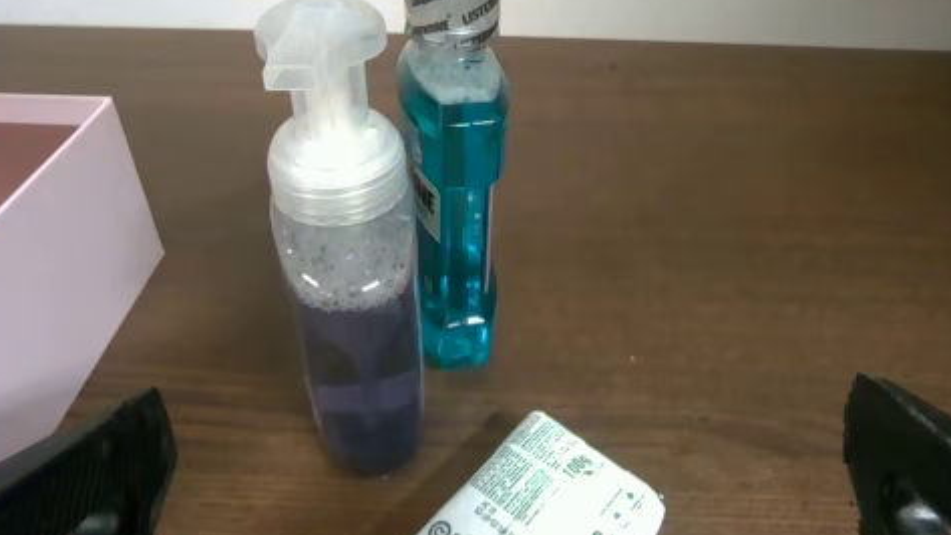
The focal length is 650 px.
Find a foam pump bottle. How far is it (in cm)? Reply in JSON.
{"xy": [338, 175], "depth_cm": 18.1}
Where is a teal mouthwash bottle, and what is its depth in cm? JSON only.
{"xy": [451, 69], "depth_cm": 21.4}
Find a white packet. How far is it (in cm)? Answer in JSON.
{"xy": [549, 497], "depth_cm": 20.7}
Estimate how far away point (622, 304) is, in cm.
32.2
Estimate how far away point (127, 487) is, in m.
0.08
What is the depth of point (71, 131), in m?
0.29
